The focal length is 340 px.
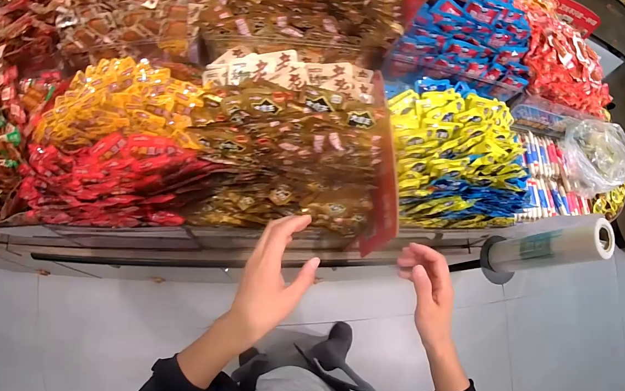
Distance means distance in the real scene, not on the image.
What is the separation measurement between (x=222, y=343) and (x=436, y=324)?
236 millimetres

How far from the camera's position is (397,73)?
0.546 metres

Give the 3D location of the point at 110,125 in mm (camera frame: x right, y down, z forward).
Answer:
(-283, -97, 400)

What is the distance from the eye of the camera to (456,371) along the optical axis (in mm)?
340

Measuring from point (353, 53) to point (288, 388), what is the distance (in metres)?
0.532

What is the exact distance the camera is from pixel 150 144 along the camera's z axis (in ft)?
1.337

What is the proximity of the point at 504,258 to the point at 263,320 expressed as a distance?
43.8 centimetres

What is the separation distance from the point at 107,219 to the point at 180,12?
310 millimetres

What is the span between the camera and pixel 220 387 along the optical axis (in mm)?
361

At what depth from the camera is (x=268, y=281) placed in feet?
1.064

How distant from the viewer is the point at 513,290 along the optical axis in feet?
4.517

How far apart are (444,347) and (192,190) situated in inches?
15.11

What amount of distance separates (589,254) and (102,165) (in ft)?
2.222

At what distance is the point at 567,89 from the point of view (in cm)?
52.1

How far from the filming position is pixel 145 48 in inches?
19.90

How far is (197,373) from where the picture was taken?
0.305m

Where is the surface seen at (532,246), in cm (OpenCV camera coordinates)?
(34.3, 7.8, 45.1)

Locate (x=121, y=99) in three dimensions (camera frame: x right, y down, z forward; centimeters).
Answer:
(-27.7, -13.4, 41.2)
